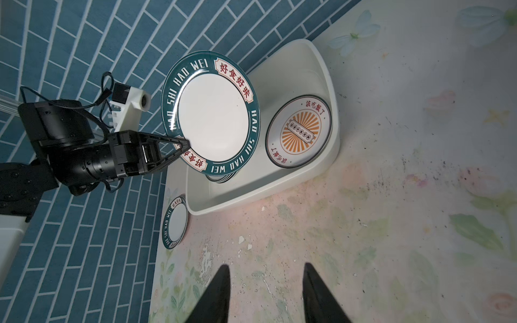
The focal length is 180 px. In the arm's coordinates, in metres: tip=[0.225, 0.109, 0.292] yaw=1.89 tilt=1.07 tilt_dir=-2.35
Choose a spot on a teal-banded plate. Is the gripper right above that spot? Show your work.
Teal-banded plate: at (210, 112)
Going straight down, the gripper lands at: (374, 262)
Error right in the picture ≈ -0.149 m
Error up in the picture ≈ 0.212 m
Picture right, in the arm's axes = (cos(yaw), sin(yaw)) = (cos(1.89), sin(1.89)) = (-0.314, 0.949)
Picture up, in the arm's axes = (-sin(yaw), cos(yaw)) = (-0.949, -0.314)
Move = error right × picture right + error up × picture up = -0.149 × (-0.314, 0.949) + 0.212 × (-0.949, -0.314) = (-0.154, -0.208) m
New position = tip + move = (0.225, 0.109) + (-0.154, -0.208) = (0.071, -0.099) m
Length of the move = √((-0.154)² + (-0.208)²) = 0.259 m
Lined up (within 0.02 m)? 0.259 ≥ 0.02, so no
